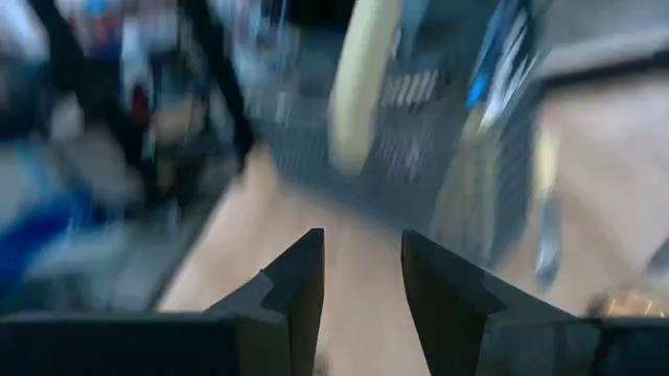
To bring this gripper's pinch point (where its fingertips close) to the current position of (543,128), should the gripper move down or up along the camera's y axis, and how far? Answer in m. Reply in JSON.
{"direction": "up", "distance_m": 0.093}

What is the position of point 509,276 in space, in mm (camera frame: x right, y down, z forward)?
(143, 73, 273)

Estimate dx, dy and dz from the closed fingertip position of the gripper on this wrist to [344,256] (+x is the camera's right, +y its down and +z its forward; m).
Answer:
(0.001, 0.052, 0.231)

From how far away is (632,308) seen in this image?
22.8cm

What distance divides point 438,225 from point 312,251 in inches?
8.32

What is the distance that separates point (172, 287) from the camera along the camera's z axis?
0.364 m

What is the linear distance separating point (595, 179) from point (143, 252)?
183.4cm

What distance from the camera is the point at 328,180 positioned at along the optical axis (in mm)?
357

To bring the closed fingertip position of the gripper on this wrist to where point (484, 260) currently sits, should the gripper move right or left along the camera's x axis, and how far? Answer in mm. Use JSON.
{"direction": "right", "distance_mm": 109}

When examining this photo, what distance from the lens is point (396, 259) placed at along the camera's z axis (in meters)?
0.319

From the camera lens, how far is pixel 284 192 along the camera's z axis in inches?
18.72

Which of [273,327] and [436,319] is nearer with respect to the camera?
[273,327]

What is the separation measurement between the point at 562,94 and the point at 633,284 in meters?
0.365

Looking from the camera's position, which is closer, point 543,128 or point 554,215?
point 554,215

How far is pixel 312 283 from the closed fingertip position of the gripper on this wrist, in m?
0.038

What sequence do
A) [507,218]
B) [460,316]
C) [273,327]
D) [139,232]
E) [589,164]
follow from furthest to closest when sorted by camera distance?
[139,232]
[589,164]
[507,218]
[460,316]
[273,327]

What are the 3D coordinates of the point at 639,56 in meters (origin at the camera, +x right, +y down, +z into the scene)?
(0.473, -0.198, 0.520)

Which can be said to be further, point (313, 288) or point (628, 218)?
point (628, 218)

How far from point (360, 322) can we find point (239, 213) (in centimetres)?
24.7

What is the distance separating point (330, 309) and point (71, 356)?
27.1 cm

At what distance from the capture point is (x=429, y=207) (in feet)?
0.891

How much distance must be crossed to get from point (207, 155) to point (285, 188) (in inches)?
9.33

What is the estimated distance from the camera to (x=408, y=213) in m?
0.294

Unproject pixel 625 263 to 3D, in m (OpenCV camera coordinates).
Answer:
(0.223, 0.060, 0.256)

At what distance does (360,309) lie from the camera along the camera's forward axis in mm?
283

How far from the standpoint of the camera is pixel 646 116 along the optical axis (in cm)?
41.0

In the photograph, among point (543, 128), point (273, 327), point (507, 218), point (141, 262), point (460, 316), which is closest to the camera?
point (273, 327)
